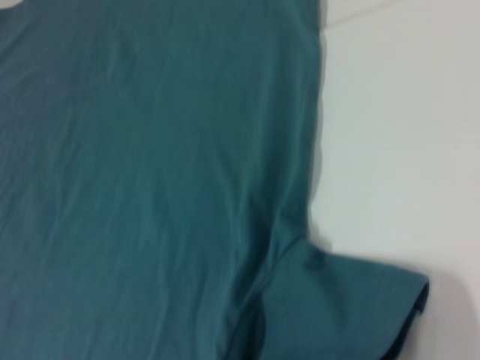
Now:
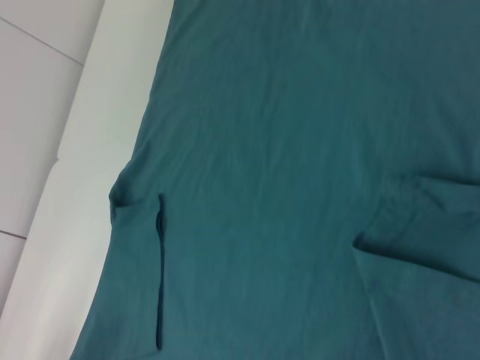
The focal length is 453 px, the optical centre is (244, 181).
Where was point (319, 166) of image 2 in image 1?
[111, 215]
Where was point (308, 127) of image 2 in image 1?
[105, 175]
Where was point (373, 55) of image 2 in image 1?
[170, 106]
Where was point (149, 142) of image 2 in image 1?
out of view
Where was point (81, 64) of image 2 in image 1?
out of view
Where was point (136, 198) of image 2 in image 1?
out of view
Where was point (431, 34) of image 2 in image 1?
[218, 89]
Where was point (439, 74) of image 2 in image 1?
[222, 126]
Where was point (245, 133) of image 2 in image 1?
[42, 180]
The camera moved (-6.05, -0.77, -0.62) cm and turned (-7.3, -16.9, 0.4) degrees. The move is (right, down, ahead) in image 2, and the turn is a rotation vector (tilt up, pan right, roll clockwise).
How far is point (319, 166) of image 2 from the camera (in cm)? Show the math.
Match in image 1: (111, 215)
Lens distortion: small
Corrected for the turn = (111, 215) rotated by (7.3, 16.9, -0.4) degrees = (249, 157)
Parallax in x = 249 - 319 = -70 px
Pixels from centre = 249 - 244 = 5 px
Depth = (focal length * move right - pixels from centre * move ahead) / parallax = (453 * (-6.05) - 5 * (-0.62)) / (-70) = (-2740.65 - (-3.1)) / (-70) = -2737.55 / (-70) = 39.1 cm
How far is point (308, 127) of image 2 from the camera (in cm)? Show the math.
Match in image 1: (105, 175)
Lens distortion: small
Corrected for the turn = (105, 175) rotated by (7.3, 16.9, -0.4) degrees = (242, 118)
Parallax in x = 242 - 308 = -66 px
Pixels from centre = 242 - 244 = -2 px
Depth = (focal length * move right - pixels from centre * move ahead) / parallax = (453 * (-6.05) - (-2) * (-0.62)) / (-66) = (-2740.65 - 1.24) / (-66) = -2741.89 / (-66) = 41.5 cm
